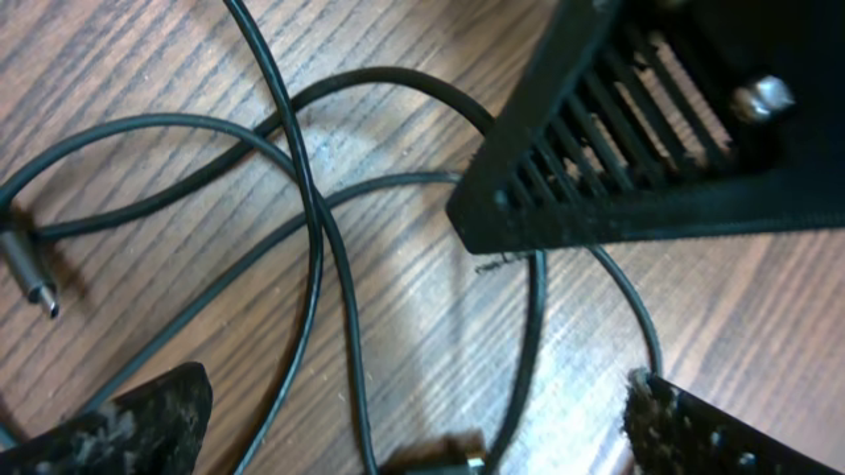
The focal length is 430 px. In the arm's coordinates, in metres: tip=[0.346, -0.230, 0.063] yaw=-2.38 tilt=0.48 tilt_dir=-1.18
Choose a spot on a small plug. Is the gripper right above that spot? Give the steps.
Small plug: at (24, 272)
Spot straight below the gripper: (386, 325)
Error right in the picture ≈ -0.118 m
Error up in the picture ≈ 0.021 m
Picture right, in the arm's axes = (cos(yaw), sin(yaw)) = (cos(-2.38), sin(-2.38)) = (-0.724, -0.690)
Picture up, in the arm's axes = (-sin(yaw), cos(yaw)) = (0.690, -0.724)
Move = error right × picture right + error up × picture up = -0.118 × (-0.724, -0.690) + 0.021 × (0.690, -0.724) = (0.100, 0.066) m
Target = tip + move = (0.346, -0.230) + (0.100, 0.066) = (0.446, -0.164) m
Distance to move = √(0.100² + 0.066²) = 0.120 m
Lined up (within 0.02 m)? 0.120 ≥ 0.02, so no
